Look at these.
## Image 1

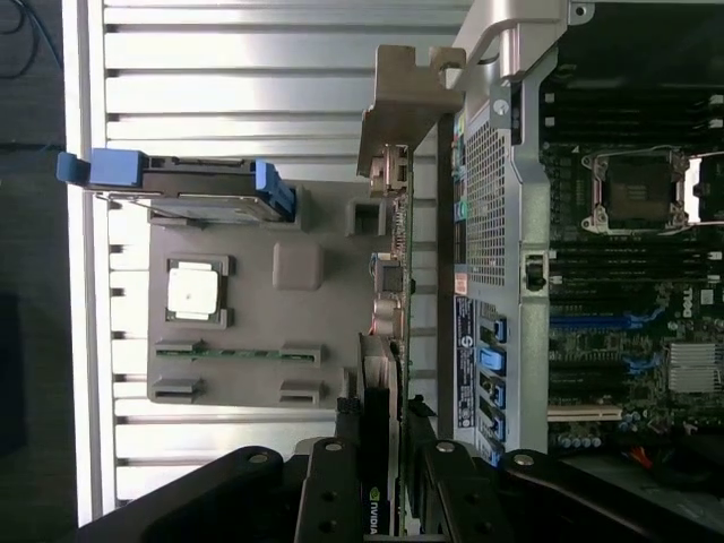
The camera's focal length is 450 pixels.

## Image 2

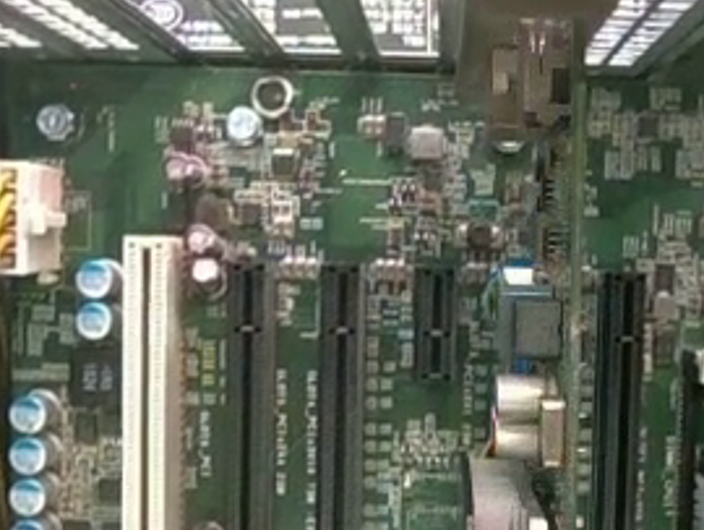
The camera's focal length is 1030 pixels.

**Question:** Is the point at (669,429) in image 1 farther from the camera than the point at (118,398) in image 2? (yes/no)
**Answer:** Yes

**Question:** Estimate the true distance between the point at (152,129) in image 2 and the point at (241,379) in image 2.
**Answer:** 2.3 in

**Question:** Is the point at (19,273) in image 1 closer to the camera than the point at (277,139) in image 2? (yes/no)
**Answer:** No

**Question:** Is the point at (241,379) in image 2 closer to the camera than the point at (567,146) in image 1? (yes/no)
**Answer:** Yes

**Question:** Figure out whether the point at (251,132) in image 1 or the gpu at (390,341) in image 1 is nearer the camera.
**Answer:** The gpu at (390,341) in image 1

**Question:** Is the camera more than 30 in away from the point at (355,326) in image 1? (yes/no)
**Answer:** No

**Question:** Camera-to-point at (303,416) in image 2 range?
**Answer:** 9.1 in

